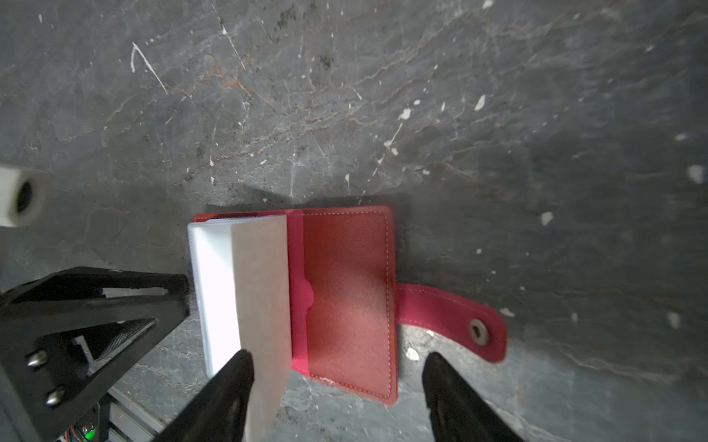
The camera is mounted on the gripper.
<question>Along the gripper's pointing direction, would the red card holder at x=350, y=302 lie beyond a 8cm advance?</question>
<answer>no</answer>
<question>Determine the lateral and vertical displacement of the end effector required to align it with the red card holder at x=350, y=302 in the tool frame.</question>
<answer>0.8cm right, 2.1cm down</answer>
